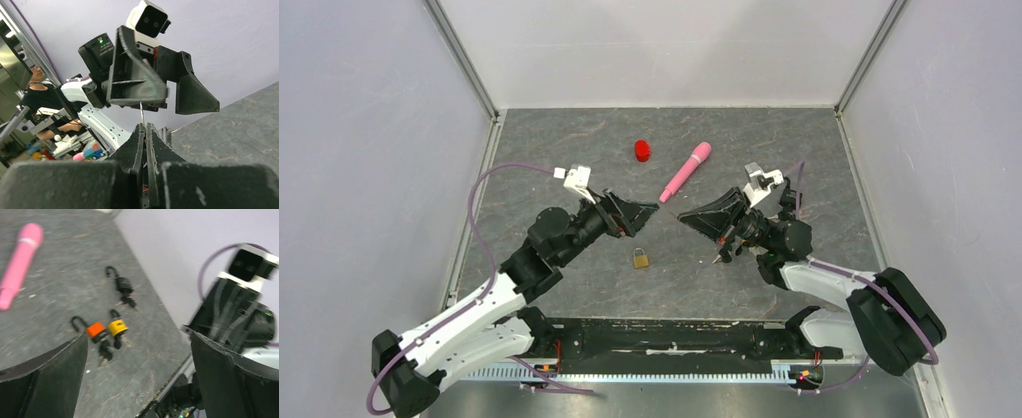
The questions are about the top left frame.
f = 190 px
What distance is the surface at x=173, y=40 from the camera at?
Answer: ~0.716 meters
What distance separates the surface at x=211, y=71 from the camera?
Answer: ~0.744 meters
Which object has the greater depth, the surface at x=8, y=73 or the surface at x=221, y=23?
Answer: the surface at x=8, y=73
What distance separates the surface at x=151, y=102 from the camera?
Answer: ~0.193 meters
